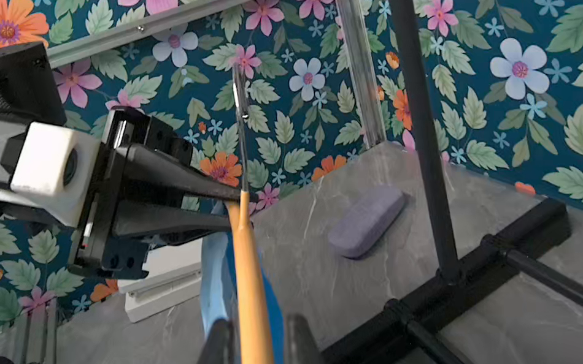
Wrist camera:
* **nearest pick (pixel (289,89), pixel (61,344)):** pixel (61,344)
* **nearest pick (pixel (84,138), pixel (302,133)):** pixel (84,138)
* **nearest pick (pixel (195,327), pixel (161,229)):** pixel (161,229)
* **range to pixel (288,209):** 79.4 centimeters
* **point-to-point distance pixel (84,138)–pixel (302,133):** 73.1 centimeters
